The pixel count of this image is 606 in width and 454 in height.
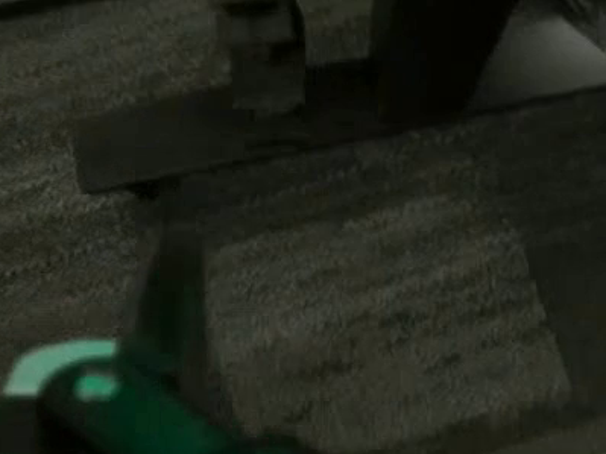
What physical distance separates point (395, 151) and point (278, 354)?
20.1 cm

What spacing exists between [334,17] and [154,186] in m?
0.21

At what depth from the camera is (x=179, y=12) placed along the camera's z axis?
3.175ft

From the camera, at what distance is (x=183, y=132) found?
2.963 ft

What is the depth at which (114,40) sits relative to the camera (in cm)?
96.7

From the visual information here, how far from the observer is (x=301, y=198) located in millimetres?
956

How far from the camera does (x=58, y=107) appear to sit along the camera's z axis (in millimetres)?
963

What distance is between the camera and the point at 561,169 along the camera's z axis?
3.113 feet

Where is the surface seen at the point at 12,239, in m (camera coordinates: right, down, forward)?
(-0.248, 0.010, 0.954)

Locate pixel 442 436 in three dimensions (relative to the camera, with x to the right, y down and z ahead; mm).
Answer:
(116, 174, 925)

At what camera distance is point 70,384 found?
0.374 feet

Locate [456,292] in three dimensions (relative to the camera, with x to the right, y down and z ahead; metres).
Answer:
(0.129, 0.055, 0.940)

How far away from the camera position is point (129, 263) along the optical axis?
94.8 cm

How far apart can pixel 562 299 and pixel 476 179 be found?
125mm

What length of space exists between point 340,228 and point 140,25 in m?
0.25

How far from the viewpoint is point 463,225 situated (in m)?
0.95

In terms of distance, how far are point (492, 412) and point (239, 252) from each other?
25.1 centimetres
